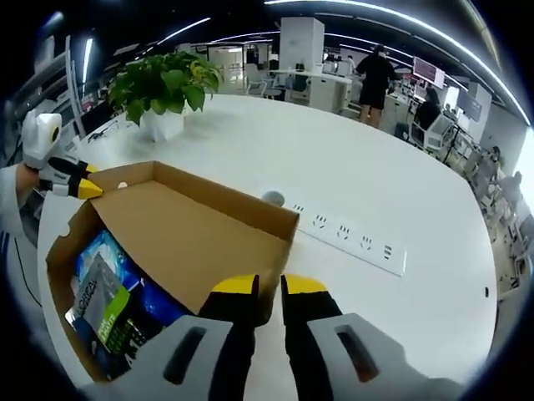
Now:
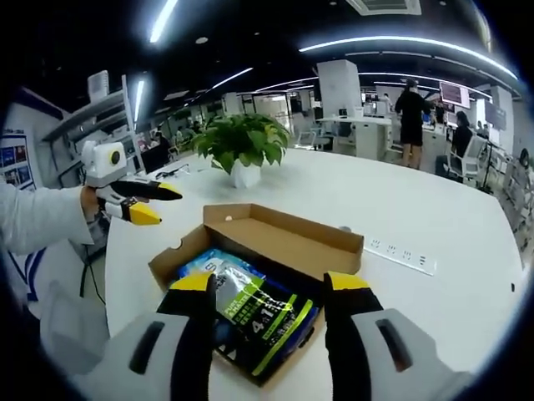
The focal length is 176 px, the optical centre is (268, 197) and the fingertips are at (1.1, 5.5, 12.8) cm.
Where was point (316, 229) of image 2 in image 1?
[238, 202]
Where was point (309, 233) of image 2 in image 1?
[229, 208]
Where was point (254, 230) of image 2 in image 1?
[154, 199]
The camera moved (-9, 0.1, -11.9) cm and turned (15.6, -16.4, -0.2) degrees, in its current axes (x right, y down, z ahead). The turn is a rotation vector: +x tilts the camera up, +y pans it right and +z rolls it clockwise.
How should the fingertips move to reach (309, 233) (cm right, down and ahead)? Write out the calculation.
In image 1: (229, 208)
Lens distortion: too large to triangulate
Depth ≈ 37.0 cm
Right of the camera ≈ 9.1 cm
Down from the camera ≈ 7.8 cm
From the fingertips = (right, down, depth) − fingertips = (9.1, 7.8, 37.0) − (1.1, 5.5, 12.8) = (8.0, 2.3, 24.2) cm
Between the fingers? no
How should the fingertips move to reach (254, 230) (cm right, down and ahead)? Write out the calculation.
In image 1: (154, 199)
Lens distortion: too large to triangulate
Depth ≈ 37.9 cm
Right of the camera = (x − centre x) × depth ÷ focal length = (254 − 268) × 37.9 ÷ 176 = -3.0 cm
Down from the camera = (y − centre y) × depth ÷ focal length = (230 − 197) × 37.9 ÷ 176 = 7.1 cm
From the fingertips = (right, down, depth) − fingertips = (-3.0, 7.1, 37.9) − (1.1, 5.5, 12.8) = (-4.1, 1.6, 25.1) cm
Between the fingers? no
